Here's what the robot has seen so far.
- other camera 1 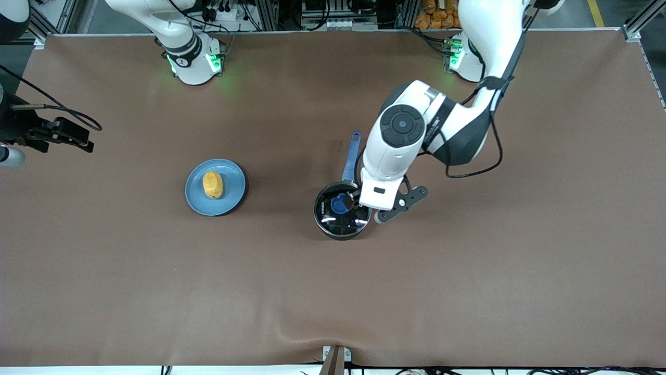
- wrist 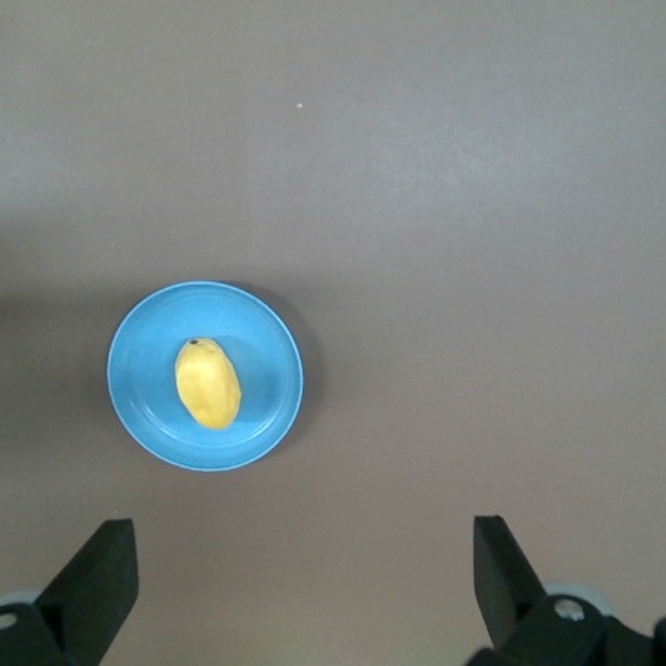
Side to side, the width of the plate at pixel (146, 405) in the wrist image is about one hundred ninety-nine millimetres.
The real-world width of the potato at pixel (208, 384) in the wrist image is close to fifty-seven millimetres.
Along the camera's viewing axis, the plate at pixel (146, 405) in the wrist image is five hundred ninety-three millimetres out.
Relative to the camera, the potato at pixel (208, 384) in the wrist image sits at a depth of five hundred twenty-seven millimetres.
